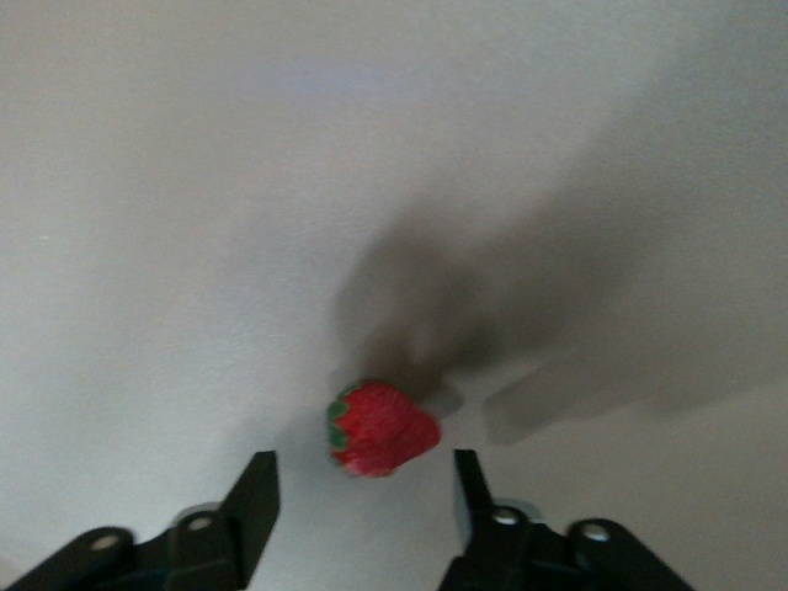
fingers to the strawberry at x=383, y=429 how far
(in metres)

0.02 m

